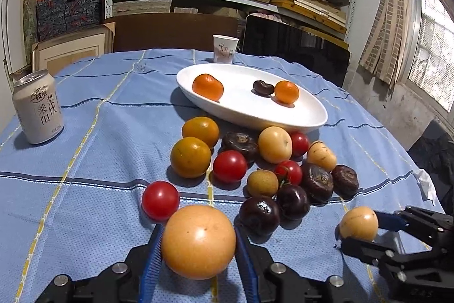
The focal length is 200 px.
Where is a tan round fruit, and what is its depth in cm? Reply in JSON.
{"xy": [198, 241], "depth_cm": 9.4}
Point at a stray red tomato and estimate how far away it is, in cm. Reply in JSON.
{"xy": [160, 201], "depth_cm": 14.2}
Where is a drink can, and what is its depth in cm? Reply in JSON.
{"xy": [34, 98], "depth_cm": 16.4}
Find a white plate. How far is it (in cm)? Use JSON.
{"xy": [256, 117], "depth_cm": 20.7}
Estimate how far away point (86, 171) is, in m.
0.183
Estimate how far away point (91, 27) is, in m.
0.895
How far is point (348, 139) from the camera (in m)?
0.279
